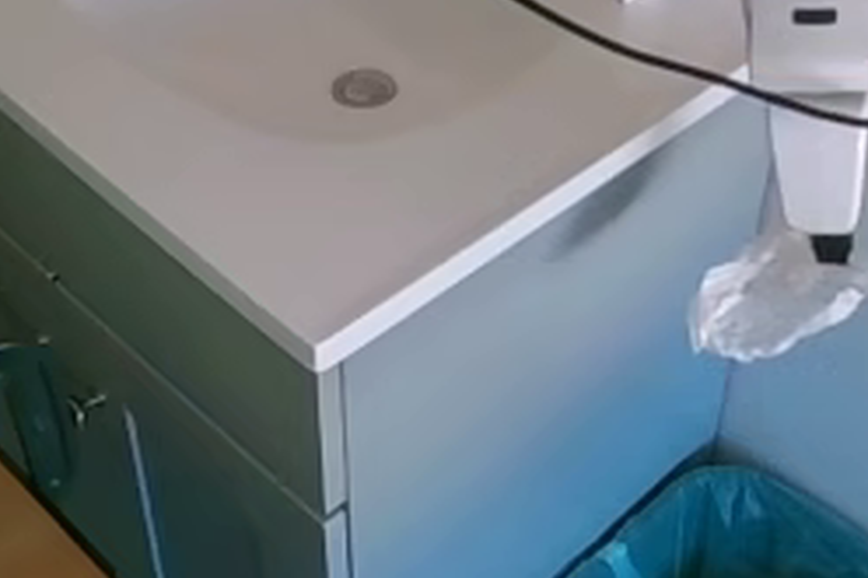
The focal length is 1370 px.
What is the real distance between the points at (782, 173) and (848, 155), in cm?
3.4
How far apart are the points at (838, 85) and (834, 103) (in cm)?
1.1
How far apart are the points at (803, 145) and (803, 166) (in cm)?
1.1
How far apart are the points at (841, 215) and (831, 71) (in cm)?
7.7
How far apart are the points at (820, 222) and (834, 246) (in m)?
0.127
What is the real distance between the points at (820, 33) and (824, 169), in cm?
6.7
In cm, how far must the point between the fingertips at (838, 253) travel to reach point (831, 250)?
1.5
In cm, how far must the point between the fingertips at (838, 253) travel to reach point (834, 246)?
1.7
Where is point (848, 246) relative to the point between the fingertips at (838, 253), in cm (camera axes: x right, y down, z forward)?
0.2, -0.6, -1.8
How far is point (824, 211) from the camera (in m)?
0.683
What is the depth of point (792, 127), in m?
0.670
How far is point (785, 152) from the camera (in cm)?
67.4
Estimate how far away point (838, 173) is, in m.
0.671
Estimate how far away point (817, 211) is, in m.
0.684
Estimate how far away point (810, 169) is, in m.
0.674
